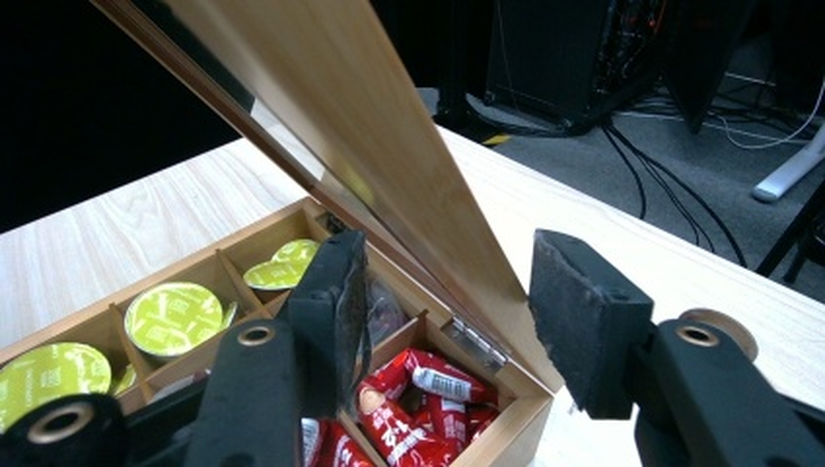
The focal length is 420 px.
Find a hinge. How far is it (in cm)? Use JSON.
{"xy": [466, 335], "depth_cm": 23.1}
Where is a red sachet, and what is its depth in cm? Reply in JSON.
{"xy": [438, 378], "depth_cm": 22.1}
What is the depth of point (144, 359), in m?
0.246
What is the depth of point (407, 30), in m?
1.594
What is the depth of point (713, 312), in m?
0.319
